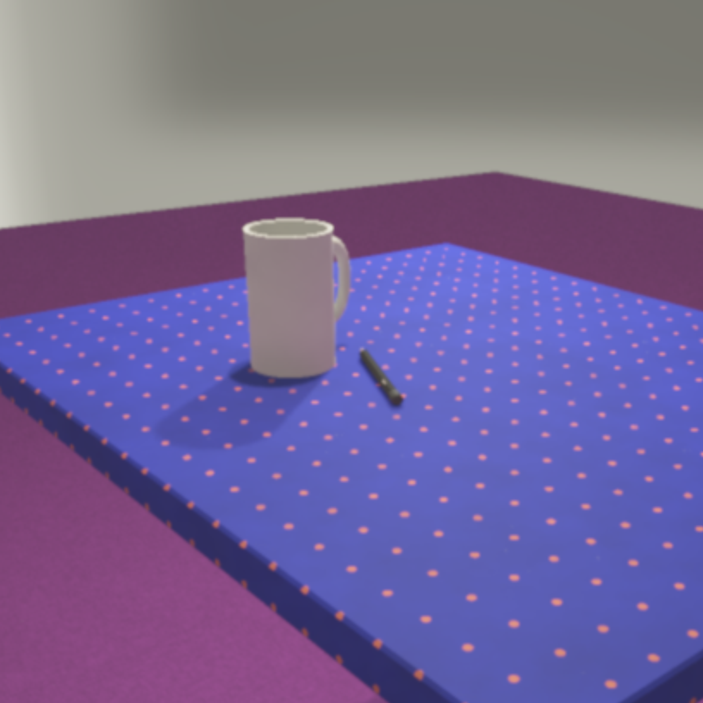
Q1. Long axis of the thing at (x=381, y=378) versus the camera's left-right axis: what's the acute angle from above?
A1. 78°

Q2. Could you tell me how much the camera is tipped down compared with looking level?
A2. 18°

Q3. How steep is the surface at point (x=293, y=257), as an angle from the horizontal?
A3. 90°

